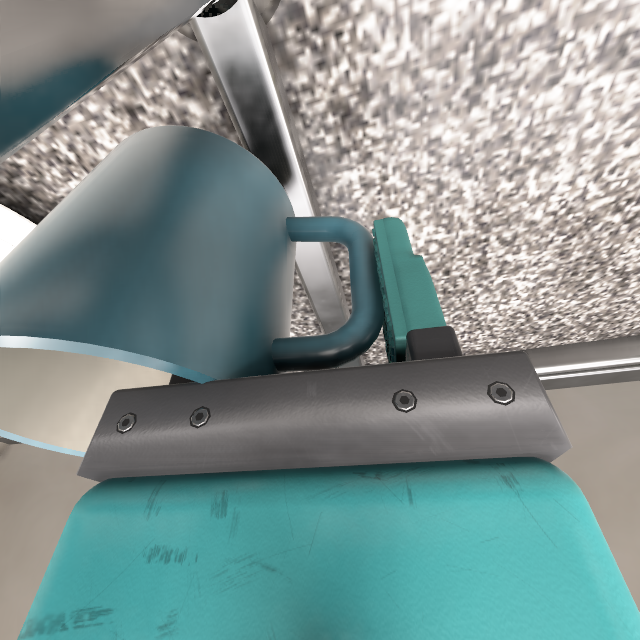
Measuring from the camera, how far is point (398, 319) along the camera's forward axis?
8.3 cm

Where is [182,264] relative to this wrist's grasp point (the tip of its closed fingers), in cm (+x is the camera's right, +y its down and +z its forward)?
(-3.7, 0.7, -4.5)

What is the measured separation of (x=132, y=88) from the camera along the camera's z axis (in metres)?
0.172

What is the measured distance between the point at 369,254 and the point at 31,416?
137mm

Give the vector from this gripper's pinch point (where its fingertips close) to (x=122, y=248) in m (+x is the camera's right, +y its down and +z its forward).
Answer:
(-0.050, 0.003, -0.049)

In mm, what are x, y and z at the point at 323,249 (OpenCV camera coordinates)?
(3, -52, 234)

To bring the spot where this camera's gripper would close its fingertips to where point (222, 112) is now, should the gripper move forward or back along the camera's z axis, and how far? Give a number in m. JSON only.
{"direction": "forward", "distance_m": 0.051}

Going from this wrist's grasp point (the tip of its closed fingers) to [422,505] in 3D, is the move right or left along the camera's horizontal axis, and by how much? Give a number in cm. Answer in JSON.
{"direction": "right", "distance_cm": 1.6}

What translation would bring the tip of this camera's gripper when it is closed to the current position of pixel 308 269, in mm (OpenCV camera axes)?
(-9, -18, 119)

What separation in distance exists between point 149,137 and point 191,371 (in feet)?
0.336

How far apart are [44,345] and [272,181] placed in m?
0.107

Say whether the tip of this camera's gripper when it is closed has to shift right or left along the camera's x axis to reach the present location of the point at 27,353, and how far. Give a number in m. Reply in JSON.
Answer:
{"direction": "left", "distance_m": 0.107}

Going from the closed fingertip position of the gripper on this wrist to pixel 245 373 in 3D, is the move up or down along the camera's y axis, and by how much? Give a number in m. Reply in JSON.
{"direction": "down", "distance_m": 0.036}

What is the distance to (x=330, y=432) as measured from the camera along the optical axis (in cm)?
6.1

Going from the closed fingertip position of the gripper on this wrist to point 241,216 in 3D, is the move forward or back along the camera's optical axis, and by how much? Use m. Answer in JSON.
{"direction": "back", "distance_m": 0.019}

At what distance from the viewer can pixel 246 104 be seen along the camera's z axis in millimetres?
160

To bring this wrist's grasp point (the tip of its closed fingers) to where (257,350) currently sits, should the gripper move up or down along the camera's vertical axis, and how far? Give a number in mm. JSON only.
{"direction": "down", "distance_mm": 30}

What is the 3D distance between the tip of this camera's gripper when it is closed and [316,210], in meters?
0.100

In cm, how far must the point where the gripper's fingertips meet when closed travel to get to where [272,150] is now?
9.3

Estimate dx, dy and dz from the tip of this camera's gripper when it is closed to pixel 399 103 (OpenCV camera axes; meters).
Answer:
(0.045, -0.100, 0.048)
